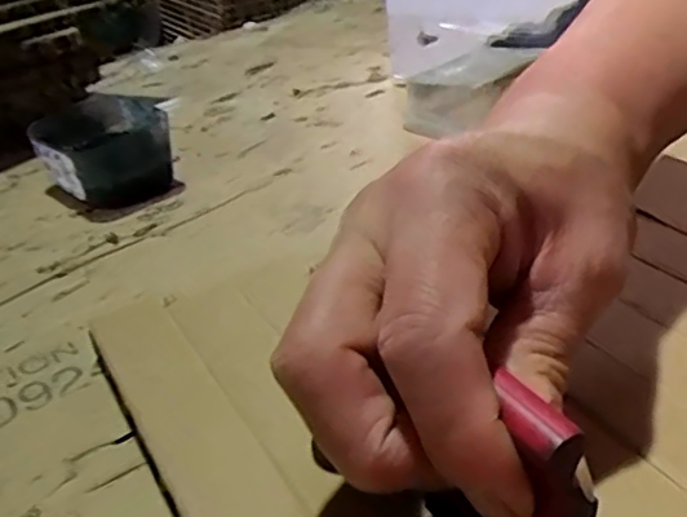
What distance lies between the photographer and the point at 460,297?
0.516ft

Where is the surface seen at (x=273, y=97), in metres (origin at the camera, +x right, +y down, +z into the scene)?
(-0.053, -0.121, 0.543)

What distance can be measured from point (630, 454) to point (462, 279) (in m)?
0.083

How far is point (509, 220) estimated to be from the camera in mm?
177

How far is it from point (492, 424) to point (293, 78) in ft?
1.573

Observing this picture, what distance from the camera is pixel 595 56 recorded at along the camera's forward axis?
0.246 meters

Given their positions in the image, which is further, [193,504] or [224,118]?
[224,118]

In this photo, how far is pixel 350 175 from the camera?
16.32 inches

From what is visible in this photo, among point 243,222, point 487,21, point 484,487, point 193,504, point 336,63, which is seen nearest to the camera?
point 484,487

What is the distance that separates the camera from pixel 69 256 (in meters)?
0.351

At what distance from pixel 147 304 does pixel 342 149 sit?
0.200 meters

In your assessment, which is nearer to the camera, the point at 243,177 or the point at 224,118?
the point at 243,177

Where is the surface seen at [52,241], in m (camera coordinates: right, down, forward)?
(-0.148, -0.009, 0.368)

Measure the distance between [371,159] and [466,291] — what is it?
0.909 ft

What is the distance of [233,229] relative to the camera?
36.1 cm

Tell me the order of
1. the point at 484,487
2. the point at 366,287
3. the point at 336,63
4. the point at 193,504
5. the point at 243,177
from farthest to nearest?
the point at 336,63 → the point at 243,177 → the point at 193,504 → the point at 366,287 → the point at 484,487

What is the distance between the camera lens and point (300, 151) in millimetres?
451

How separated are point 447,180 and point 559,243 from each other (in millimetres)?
35

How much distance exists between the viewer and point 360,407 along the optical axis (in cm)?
16.4

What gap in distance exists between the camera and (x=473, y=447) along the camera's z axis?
153 mm

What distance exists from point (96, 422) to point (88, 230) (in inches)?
5.95

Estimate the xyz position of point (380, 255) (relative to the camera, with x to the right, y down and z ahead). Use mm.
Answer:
(9, -1, 182)

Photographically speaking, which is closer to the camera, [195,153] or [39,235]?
[39,235]
